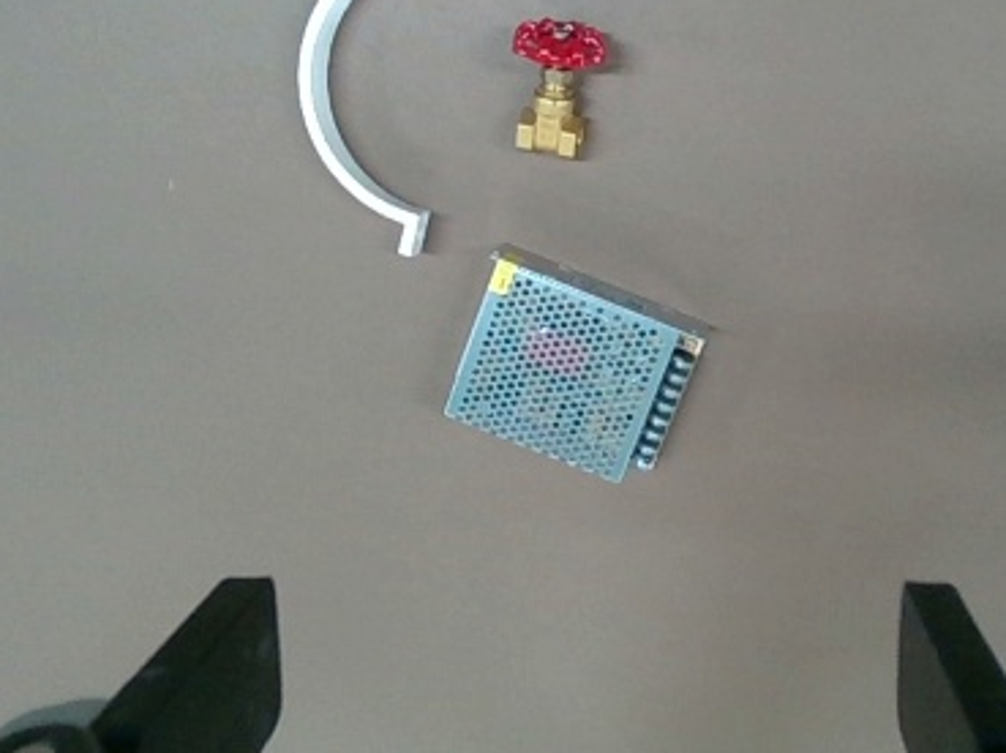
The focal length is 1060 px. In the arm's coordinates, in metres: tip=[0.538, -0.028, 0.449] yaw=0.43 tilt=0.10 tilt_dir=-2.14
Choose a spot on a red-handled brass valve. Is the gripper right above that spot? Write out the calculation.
Red-handled brass valve: at (565, 45)
Spot straight below the gripper: (702, 236)
Error right in the picture ≈ -0.069 m
Error up in the picture ≈ 0.110 m
Picture right, in the arm's axes = (cos(yaw), sin(yaw)) = (cos(0.43), sin(0.43)) = (0.909, 0.417)
Picture up, in the arm's axes = (-sin(yaw), cos(yaw)) = (-0.417, 0.909)
Move = error right × picture right + error up × picture up = -0.069 × (0.909, 0.417) + 0.110 × (-0.417, 0.909) = (-0.109, 0.071) m
New position = tip + move = (0.538, -0.028) + (-0.109, 0.071) = (0.429, 0.043) m
Length of the move = √((-0.109)² + 0.071²) = 0.130 m
Lined up (within 0.02 m)? 0.130 ≥ 0.02, so no
